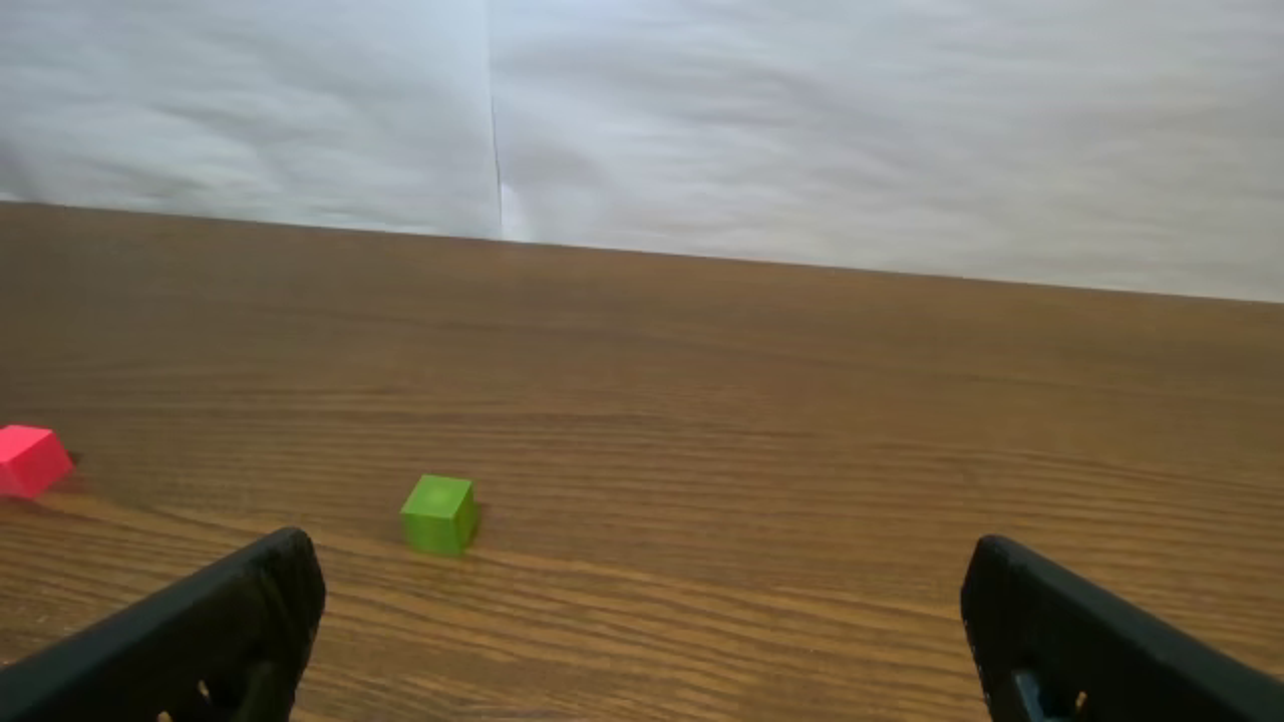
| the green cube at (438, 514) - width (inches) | 1.4 |
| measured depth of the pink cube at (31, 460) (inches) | 13.5 |
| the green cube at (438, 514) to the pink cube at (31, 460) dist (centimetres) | 23.2 |
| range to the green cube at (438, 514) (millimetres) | 303 |
